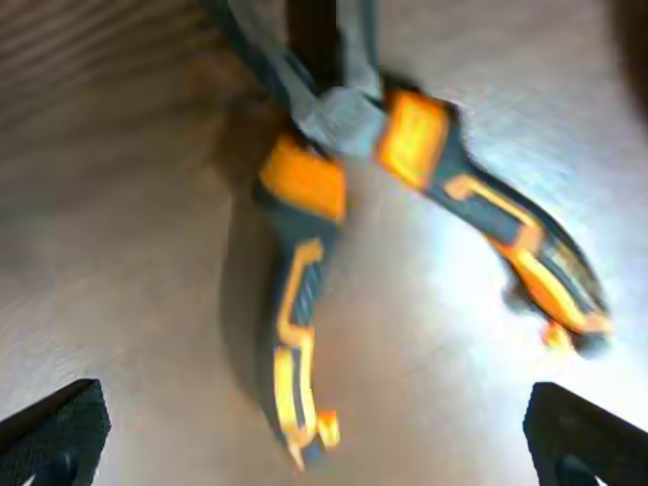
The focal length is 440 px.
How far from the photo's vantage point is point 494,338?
0.507 ft

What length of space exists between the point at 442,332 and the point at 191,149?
3.93 inches

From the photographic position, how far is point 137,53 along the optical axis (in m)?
0.098

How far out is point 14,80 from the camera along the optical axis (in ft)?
0.316

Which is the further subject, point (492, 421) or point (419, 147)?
point (492, 421)

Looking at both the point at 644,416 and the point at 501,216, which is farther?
the point at 644,416

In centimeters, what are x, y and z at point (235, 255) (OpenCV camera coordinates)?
(-2.5, 0.4, 12.5)

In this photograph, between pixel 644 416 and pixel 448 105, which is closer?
pixel 448 105

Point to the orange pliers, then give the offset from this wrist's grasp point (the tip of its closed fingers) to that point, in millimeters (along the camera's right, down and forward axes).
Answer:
(294, 311), offset (-4, -17, 18)

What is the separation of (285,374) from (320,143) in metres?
0.063

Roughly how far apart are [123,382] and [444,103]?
4.96 inches

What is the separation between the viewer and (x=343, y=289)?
13.6 centimetres

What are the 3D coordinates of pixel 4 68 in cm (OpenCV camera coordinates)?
(-7.2, -3.9, 9.5)

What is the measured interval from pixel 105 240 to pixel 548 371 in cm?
16.0

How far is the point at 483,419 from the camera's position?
174 millimetres

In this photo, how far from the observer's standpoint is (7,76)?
9.6 centimetres

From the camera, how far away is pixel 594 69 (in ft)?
0.382

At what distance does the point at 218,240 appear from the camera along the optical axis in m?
0.122
